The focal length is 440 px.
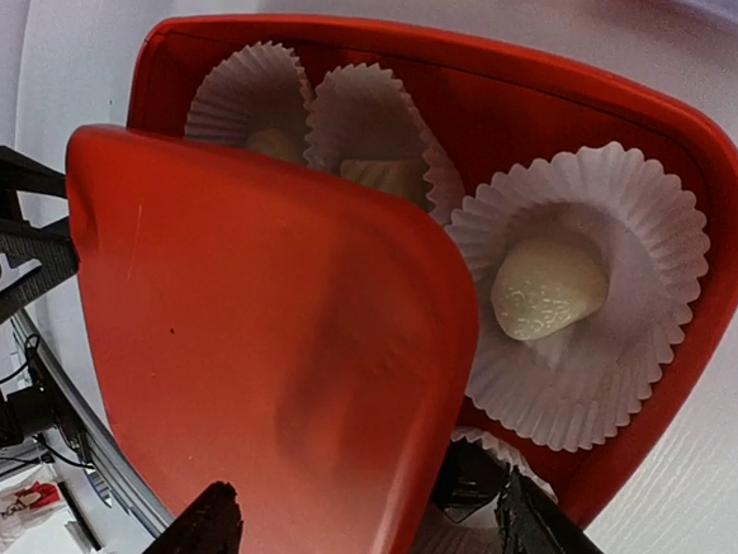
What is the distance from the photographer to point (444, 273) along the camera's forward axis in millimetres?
70

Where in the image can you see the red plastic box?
[732,221]

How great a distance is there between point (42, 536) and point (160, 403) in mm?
830

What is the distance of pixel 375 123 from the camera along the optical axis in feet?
0.427

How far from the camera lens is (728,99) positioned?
0.085 m

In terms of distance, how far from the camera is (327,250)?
0.257 feet

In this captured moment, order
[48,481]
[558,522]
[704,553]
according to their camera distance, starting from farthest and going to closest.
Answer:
[48,481] > [704,553] > [558,522]

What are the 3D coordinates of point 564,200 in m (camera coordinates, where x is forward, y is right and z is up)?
(0.112, 0.054, 0.021)

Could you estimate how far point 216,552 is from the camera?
7.6 cm

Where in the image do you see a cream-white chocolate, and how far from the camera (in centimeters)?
[550,289], 11.4 centimeters

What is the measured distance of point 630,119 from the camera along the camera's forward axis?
0.322ft

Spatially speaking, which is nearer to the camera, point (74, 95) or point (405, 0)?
point (405, 0)

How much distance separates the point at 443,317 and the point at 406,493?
4.1 cm

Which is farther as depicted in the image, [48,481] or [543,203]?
[48,481]

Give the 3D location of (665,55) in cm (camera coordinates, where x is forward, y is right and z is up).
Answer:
(9.2, 8.3, 6.3)

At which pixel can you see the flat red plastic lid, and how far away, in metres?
(266, 360), 0.097 metres

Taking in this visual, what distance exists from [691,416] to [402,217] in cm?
11.5

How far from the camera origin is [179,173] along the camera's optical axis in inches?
4.00

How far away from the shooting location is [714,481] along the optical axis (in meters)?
0.103
